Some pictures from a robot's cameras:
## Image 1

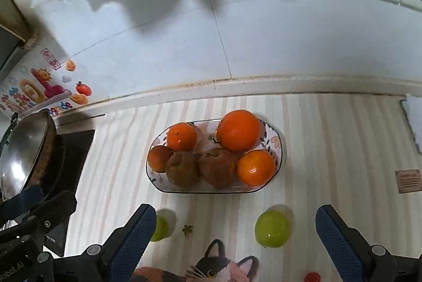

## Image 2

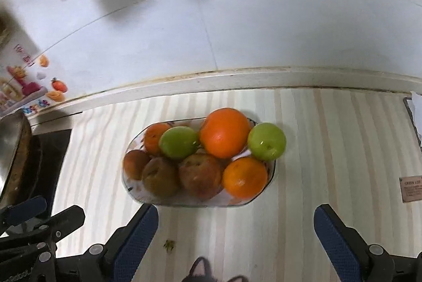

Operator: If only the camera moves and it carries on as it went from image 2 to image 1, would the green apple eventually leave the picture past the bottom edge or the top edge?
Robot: the bottom edge
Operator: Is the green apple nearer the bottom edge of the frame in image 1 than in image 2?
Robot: yes
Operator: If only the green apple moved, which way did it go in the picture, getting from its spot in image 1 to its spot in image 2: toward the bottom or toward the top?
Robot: toward the top
